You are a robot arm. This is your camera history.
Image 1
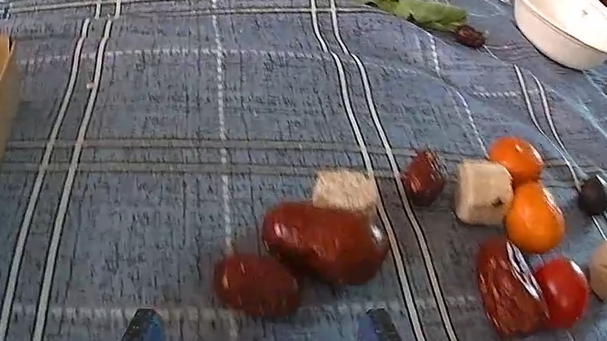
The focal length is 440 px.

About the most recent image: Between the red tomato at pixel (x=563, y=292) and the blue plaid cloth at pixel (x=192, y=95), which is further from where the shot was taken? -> the blue plaid cloth
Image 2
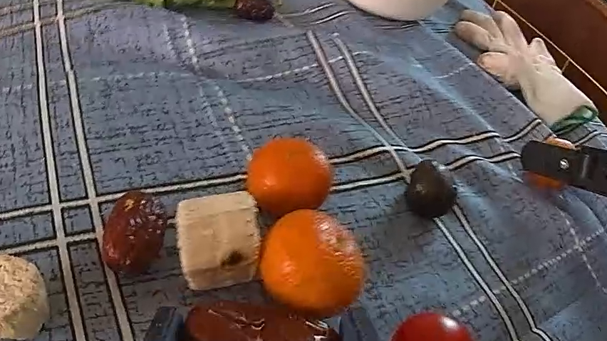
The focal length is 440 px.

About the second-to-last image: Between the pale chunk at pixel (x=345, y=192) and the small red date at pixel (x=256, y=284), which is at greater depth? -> the pale chunk
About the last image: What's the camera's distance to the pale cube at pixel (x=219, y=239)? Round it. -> 0.13m
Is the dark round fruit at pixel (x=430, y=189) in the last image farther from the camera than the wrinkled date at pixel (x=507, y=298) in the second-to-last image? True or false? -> true
